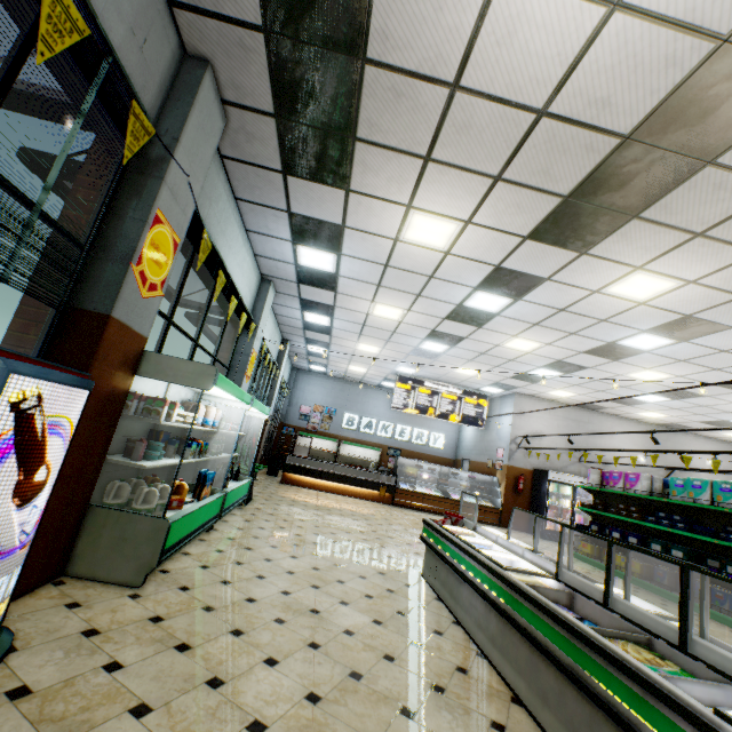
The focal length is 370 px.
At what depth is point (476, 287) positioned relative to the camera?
700cm

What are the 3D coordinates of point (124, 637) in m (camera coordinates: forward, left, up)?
(2.54, 1.68, -1.89)

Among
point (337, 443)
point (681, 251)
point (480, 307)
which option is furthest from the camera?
point (337, 443)

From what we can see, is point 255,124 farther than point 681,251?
No

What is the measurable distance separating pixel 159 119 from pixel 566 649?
17.8ft

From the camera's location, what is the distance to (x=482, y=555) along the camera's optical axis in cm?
375

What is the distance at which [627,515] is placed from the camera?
866cm

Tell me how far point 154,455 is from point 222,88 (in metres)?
4.03

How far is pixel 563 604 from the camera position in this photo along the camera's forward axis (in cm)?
307

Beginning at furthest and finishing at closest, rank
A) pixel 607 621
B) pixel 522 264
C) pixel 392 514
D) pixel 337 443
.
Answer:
pixel 337 443 → pixel 392 514 → pixel 522 264 → pixel 607 621

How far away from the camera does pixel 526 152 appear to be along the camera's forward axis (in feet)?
13.0

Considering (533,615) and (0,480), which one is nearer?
(0,480)

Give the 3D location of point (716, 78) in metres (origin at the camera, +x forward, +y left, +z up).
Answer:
(2.95, -2.83, 2.32)

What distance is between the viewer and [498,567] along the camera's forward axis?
3365mm

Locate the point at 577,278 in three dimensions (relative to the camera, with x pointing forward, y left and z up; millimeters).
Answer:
(6031, -3477, 1442)

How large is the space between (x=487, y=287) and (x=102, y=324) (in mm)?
6036

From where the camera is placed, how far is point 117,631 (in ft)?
8.51

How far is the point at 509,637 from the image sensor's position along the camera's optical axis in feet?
10.1

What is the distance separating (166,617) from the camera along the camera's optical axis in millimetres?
2912

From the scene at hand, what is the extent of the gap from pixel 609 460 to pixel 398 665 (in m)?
14.6

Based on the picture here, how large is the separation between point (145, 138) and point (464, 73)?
9.24 feet

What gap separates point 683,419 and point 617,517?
6.96 meters

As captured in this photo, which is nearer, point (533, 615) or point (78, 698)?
point (78, 698)
